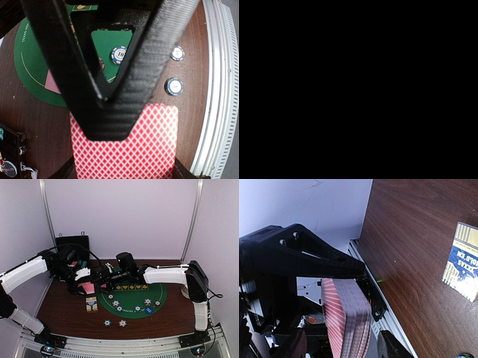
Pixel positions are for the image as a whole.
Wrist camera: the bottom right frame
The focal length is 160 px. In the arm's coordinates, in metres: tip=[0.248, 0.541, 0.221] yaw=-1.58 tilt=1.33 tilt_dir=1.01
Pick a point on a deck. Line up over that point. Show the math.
Deck: pixel (346, 321)
Going straight down, the gripper lands at: (341, 339)
Error right in the picture ≈ 0.012 m
Error up in the picture ≈ 0.017 m
Picture right, in the arm's axes = (cos(yaw), sin(yaw)) = (cos(-1.58), sin(-1.58)) = (-0.009, -1.000)
Picture up, in the arm's axes = (-sin(yaw), cos(yaw)) = (1.000, -0.009)
Move = error right × picture right + error up × picture up = 0.012 × (-0.009, -1.000) + 0.017 × (1.000, -0.009) = (0.017, -0.012) m
Target = tip + move = (0.248, 0.541) + (0.017, -0.012) = (0.265, 0.529) m
Length of the move = √(0.017² + (-0.012)²) = 0.021 m
Lined up already (within 0.02 m)? 0.021 ≥ 0.02, so no
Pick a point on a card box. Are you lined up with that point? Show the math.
Card box: pixel (467, 260)
Going straight down, the gripper lands at: (341, 339)
Error right in the picture ≈ -0.024 m, after correcting for the viewing angle (in raw pixels, the point is right of the landing spot)
Error up in the picture ≈ 0.050 m
Picture right, in the arm's axes = (cos(yaw), sin(yaw)) = (cos(-1.58), sin(-1.58)) = (-0.009, -1.000)
Picture up, in the arm's axes = (-sin(yaw), cos(yaw)) = (1.000, -0.009)
Move = error right × picture right + error up × picture up = -0.024 × (-0.009, -1.000) + 0.050 × (1.000, -0.009) = (0.050, 0.024) m
Target = tip + move = (0.248, 0.541) + (0.050, 0.024) = (0.298, 0.565) m
Length of the move = √(0.050² + 0.024²) = 0.055 m
Lined up (within 0.02 m)? 0.055 ≥ 0.02, so no
